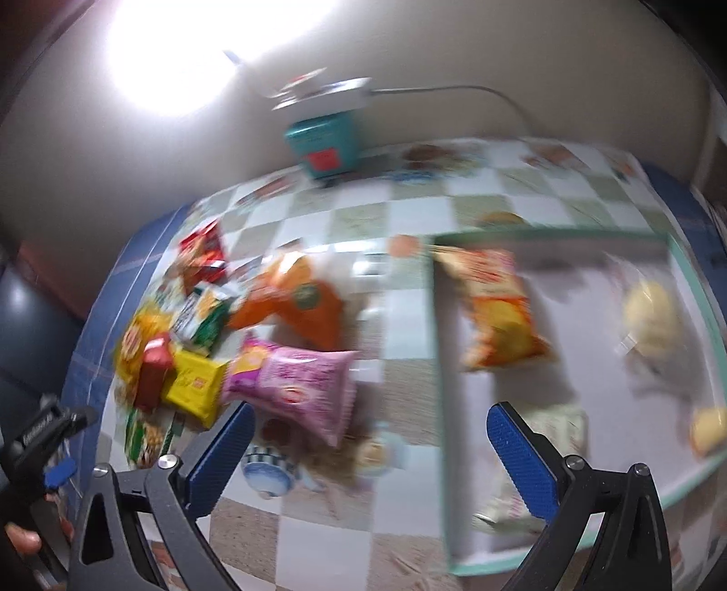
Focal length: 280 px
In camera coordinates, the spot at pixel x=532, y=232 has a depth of 0.20 m.
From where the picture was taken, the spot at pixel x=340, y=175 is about 0.35 m away.
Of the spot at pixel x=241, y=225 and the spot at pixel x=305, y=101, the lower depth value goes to the spot at pixel x=305, y=101.
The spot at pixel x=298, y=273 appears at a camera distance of 0.20 m.
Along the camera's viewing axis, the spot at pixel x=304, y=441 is 0.18 m out.
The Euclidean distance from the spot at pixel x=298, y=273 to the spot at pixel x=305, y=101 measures 0.24 m.
